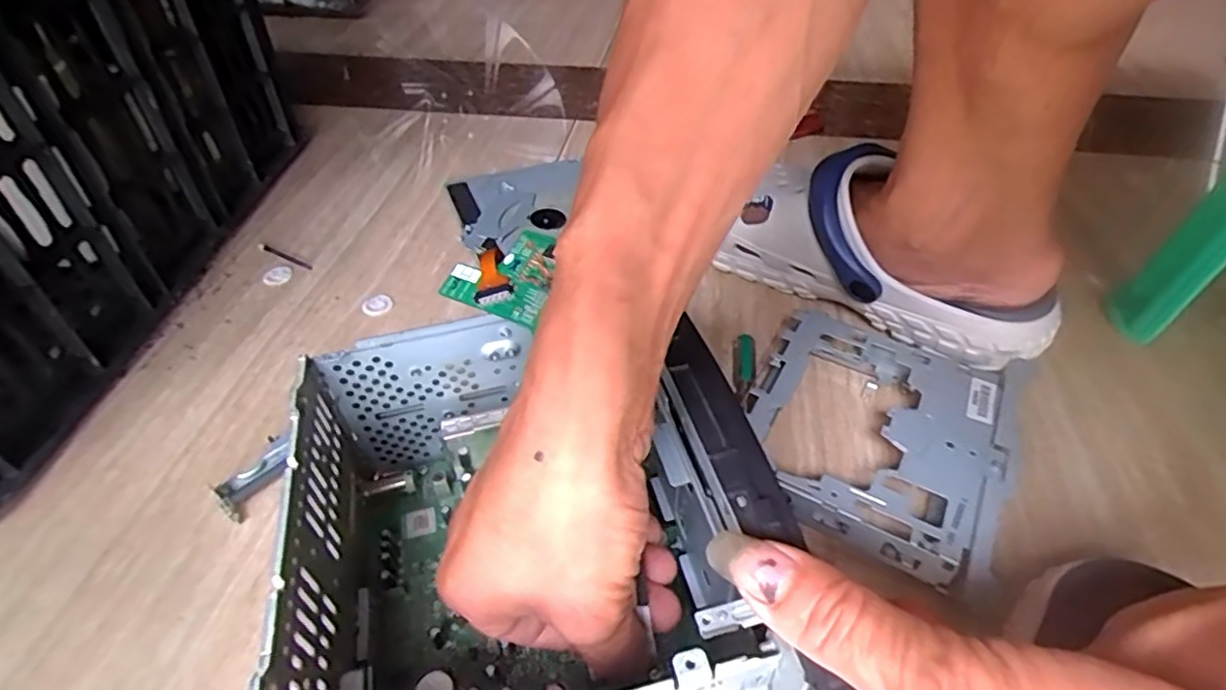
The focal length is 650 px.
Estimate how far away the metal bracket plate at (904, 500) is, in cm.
38.2
